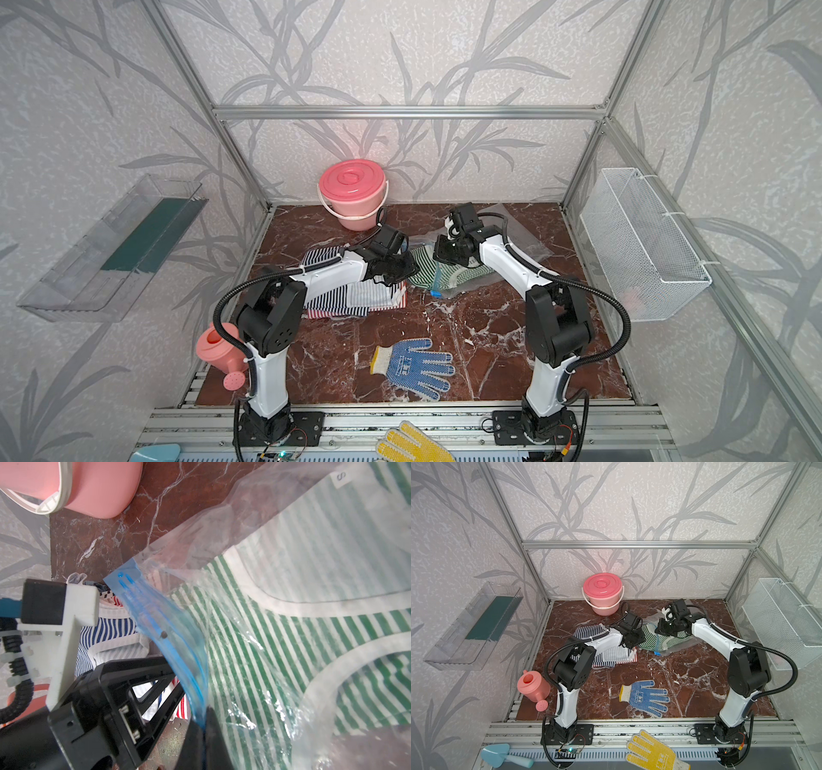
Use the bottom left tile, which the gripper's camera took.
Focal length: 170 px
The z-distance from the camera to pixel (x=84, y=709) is 0.117 m.
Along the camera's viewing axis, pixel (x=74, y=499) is 0.243 m out.
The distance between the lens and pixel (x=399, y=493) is 0.138 m.
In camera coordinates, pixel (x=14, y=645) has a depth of 0.124 m.
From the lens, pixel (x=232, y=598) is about 0.195 m away.
